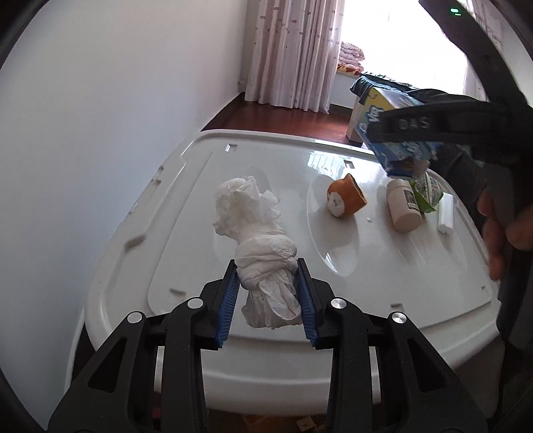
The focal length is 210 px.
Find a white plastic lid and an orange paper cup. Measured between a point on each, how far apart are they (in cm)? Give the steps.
White plastic lid: pixel (186, 206), depth ~ 24.6 cm
Orange paper cup: pixel (344, 196), depth ~ 24.9 cm
Gap in the image plane ~ 20.2 cm
Depth gap = 24.9 - 24.6 = 0.3 cm
Straight-line distance = sqrt(gap in the image plane**2 + depth gap**2) = sqrt(20.2**2 + 0.3**2) = 20.2 cm
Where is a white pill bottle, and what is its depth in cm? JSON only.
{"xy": [403, 206], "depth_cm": 24.6}
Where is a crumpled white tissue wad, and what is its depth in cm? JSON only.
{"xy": [256, 226], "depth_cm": 11.3}
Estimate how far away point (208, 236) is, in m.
0.219
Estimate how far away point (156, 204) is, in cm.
23.7
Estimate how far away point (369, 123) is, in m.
0.146
